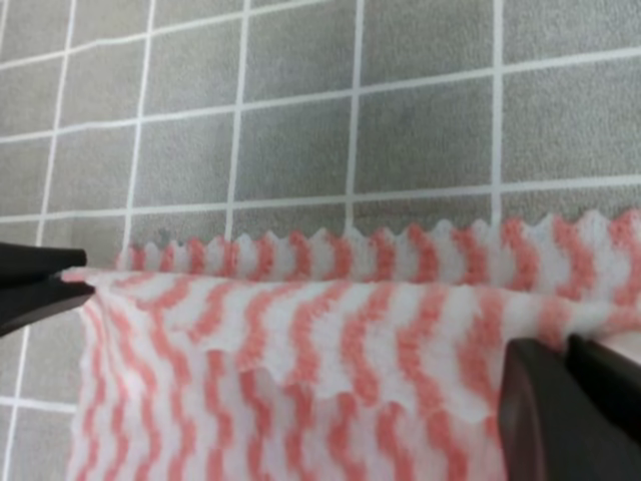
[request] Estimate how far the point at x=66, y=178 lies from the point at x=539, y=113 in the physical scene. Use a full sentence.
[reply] Going straight from the point at x=539, y=113 to the point at x=66, y=178 covers 19.1 cm.
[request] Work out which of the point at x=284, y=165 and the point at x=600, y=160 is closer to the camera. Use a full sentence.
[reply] Of the point at x=284, y=165 and the point at x=600, y=160, nearest the camera position is the point at x=600, y=160.
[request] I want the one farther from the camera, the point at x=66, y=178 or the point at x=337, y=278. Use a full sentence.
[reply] In terms of distance to the camera, between the point at x=66, y=178 and the point at x=337, y=278 the larger belongs to the point at x=66, y=178.
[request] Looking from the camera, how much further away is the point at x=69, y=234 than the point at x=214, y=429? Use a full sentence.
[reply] The additional distance from the camera to the point at x=69, y=234, beyond the point at x=214, y=429, is 7.7 cm.
